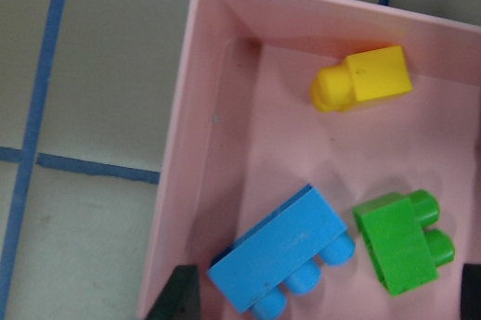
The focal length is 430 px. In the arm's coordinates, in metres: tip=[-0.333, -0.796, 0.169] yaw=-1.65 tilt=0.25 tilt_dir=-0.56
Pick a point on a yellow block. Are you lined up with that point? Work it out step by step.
Yellow block: at (376, 73)
Spot straight below the gripper: (297, 221)
Offset right in the picture ≈ 0.052 m
Offset up in the picture ≈ 0.098 m
Picture right, in the arm's axes = (cos(yaw), sin(yaw)) = (cos(-1.65), sin(-1.65)) = (-0.079, -0.997)
Picture up, in the arm's axes = (-sin(yaw), cos(yaw)) = (0.997, -0.079)
Move = offset right × picture right + offset up × picture up = 0.052 × (-0.079, -0.997) + 0.098 × (0.997, -0.079) = (0.094, -0.060) m
Target = tip + move = (-0.333, -0.796) + (0.094, -0.060) = (-0.239, -0.856) m
Distance to move = √(0.094² + (-0.060)²) = 0.112 m
Lined up (within 0.02 m)? 0.112 ≥ 0.02, so no
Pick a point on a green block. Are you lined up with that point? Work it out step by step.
Green block: at (407, 253)
Spot straight below the gripper: (297, 221)
Offset right in the picture ≈ 0.075 m
Offset up in the picture ≈ -0.023 m
Picture right, in the arm's axes = (cos(yaw), sin(yaw)) = (cos(-1.65), sin(-1.65)) = (-0.079, -0.997)
Picture up, in the arm's axes = (-sin(yaw), cos(yaw)) = (0.997, -0.079)
Move = offset right × picture right + offset up × picture up = 0.075 × (-0.079, -0.997) + (-0.023) × (0.997, -0.079) = (-0.029, -0.073) m
Target = tip + move = (-0.333, -0.796) + (-0.029, -0.073) = (-0.362, -0.869) m
Distance to move = √((-0.029)² + (-0.073)²) = 0.079 m
Lined up (within 0.02 m)? 0.079 ≥ 0.02, so no
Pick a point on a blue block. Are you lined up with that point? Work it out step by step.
Blue block: at (273, 254)
Spot straight below the gripper: (297, 221)
Offset right in the picture ≈ -0.016 m
Offset up in the picture ≈ -0.021 m
Picture right, in the arm's axes = (cos(yaw), sin(yaw)) = (cos(-1.65), sin(-1.65)) = (-0.079, -0.997)
Picture up, in the arm's axes = (-sin(yaw), cos(yaw)) = (0.997, -0.079)
Move = offset right × picture right + offset up × picture up = -0.016 × (-0.079, -0.997) + (-0.021) × (0.997, -0.079) = (-0.020, 0.018) m
Target = tip + move = (-0.333, -0.796) + (-0.020, 0.018) = (-0.353, -0.778) m
Distance to move = √((-0.020)² + 0.018²) = 0.027 m
Lined up (within 0.02 m)? 0.027 ≥ 0.02, so no
